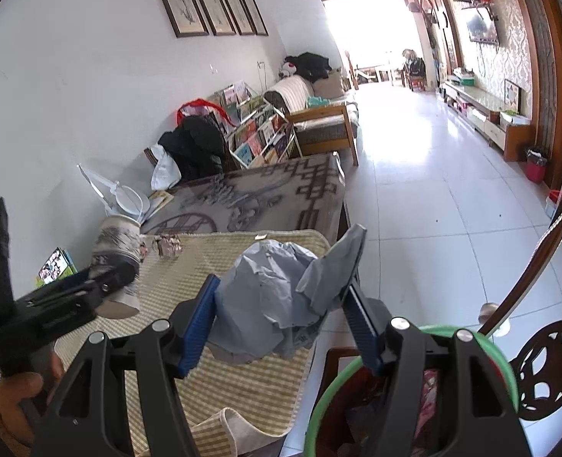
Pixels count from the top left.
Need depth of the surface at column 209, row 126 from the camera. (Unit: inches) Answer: 41 in
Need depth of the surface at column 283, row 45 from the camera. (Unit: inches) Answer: 111 in
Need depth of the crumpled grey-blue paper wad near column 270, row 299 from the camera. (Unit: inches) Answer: 4 in
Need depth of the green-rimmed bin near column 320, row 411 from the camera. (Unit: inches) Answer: 7 in
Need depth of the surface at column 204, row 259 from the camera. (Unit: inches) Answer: 20 in
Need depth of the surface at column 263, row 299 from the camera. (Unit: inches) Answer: 4 in
